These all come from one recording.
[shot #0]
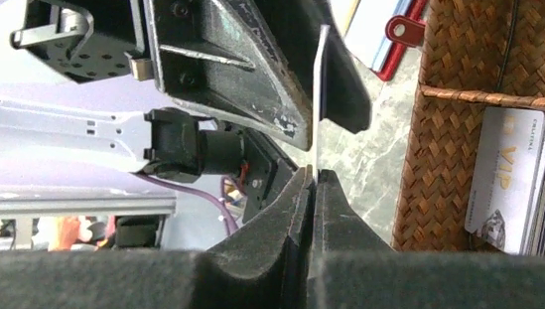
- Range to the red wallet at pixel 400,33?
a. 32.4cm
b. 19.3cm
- a
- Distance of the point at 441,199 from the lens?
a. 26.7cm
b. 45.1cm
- a
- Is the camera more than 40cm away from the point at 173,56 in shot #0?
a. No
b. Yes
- a
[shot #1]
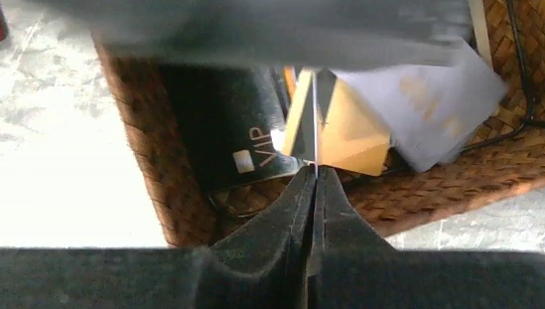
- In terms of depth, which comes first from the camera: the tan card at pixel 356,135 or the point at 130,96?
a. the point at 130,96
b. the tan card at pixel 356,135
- a
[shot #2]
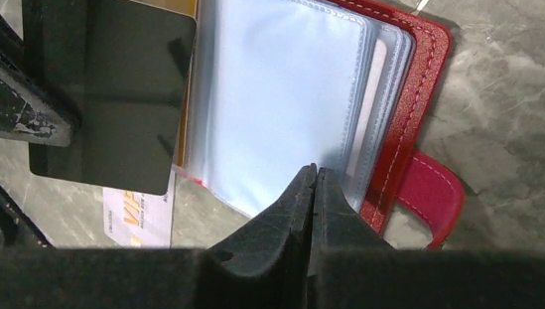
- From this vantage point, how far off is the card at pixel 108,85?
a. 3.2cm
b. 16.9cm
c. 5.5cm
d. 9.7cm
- b
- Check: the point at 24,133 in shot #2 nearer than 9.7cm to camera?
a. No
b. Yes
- a
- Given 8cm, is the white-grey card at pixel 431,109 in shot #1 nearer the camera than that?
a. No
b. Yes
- a
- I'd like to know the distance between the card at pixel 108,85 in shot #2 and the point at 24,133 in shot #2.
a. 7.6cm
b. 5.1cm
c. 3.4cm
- c
